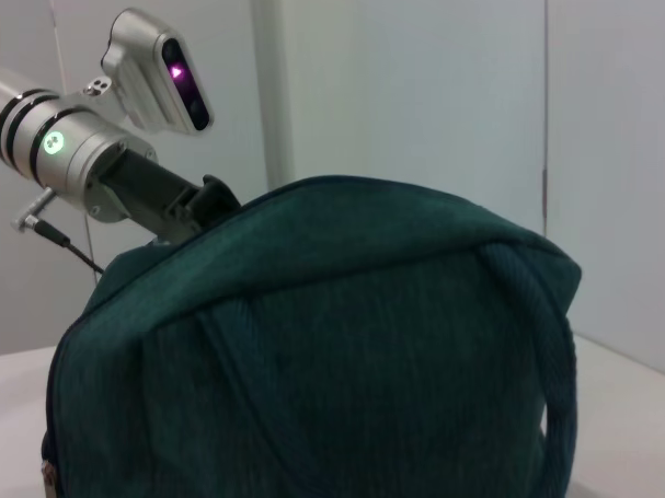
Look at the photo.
<question>Could you check if the point at (581, 348) is closer to the camera than 30 cm?
(a) Yes
(b) No</question>
<answer>(b)</answer>
<question>Of the point at (279, 122) and the point at (570, 165), which lies nearer to the camera?
(a) the point at (279, 122)
(b) the point at (570, 165)</question>
<answer>(b)</answer>
<question>I'd like the distance from the camera to the point at (643, 462).
(a) 41.7 cm
(b) 26.5 cm</question>
<answer>(a)</answer>
